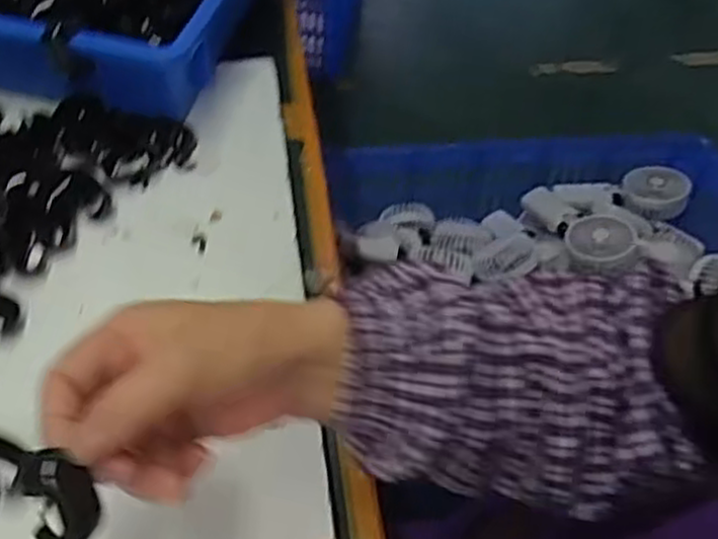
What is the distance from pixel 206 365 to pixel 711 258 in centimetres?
94.7

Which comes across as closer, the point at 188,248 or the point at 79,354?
the point at 79,354

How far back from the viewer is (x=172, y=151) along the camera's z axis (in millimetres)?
574

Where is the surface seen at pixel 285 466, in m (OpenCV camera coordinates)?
(-0.043, 0.111, 0.436)

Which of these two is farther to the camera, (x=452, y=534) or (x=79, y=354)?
(x=452, y=534)

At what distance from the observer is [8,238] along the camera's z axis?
514 millimetres

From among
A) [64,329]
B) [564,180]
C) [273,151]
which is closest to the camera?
[64,329]

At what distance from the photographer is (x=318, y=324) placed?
1.160 feet

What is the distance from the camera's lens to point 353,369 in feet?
1.183

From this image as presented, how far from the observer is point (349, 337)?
0.360 metres

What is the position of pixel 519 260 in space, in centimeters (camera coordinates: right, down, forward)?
(22.1, -1.4, 110.2)

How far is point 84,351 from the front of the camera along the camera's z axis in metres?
0.326

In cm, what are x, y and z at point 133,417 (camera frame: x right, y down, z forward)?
(-9.2, 6.0, 30.5)

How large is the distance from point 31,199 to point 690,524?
44.8cm

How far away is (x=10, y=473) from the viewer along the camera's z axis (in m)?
0.419

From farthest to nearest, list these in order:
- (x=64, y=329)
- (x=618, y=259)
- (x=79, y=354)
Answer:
(x=618, y=259) → (x=64, y=329) → (x=79, y=354)

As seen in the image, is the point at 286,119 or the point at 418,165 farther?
the point at 418,165

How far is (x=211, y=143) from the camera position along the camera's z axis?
0.591 meters

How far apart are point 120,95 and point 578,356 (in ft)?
1.262

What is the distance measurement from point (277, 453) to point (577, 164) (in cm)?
90.9

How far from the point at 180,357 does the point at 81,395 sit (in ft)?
0.155

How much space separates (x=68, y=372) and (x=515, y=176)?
3.265 ft

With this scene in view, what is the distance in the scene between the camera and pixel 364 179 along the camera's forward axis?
1187mm
